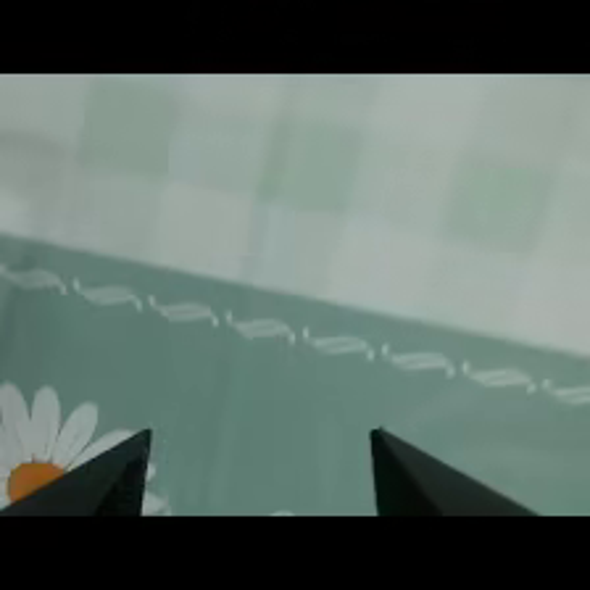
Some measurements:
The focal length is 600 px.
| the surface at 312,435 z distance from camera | 11 in |
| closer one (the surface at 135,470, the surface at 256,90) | the surface at 135,470 |
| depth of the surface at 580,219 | 10 in |
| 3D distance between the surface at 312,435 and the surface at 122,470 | 6 in |
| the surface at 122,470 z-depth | 6 in |
